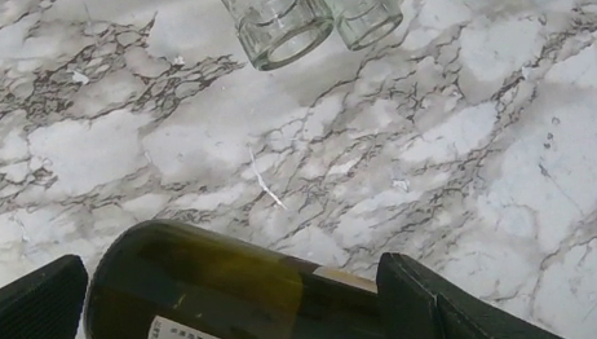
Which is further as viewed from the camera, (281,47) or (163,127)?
(163,127)

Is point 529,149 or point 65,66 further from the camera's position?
point 529,149

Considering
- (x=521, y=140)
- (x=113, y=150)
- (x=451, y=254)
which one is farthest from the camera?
(x=521, y=140)

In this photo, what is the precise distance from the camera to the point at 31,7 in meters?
0.30

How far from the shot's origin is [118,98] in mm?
303

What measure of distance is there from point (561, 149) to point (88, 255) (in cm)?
29.8

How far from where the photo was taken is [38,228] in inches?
10.84

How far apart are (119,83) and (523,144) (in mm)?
251

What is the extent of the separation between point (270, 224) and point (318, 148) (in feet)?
0.18

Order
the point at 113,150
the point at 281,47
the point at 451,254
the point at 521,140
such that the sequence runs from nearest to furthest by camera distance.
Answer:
1. the point at 281,47
2. the point at 113,150
3. the point at 451,254
4. the point at 521,140

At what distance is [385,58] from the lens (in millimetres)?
354

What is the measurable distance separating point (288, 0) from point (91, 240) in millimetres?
171

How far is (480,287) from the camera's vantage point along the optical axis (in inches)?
13.17

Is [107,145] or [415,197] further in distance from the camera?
[415,197]

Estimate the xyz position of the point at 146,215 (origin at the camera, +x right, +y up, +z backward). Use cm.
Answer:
(-8.1, -2.4, -29.2)

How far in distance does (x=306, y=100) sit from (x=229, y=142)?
5.4 cm

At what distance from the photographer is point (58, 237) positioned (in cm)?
27.7

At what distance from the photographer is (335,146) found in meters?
0.33

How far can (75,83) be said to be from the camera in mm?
298

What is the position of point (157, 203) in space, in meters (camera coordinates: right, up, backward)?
(-0.076, -0.018, -0.295)

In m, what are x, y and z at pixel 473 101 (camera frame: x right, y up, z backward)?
(0.110, 0.042, -0.364)

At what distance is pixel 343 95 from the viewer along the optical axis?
13.40 inches

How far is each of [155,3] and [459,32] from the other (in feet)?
0.63
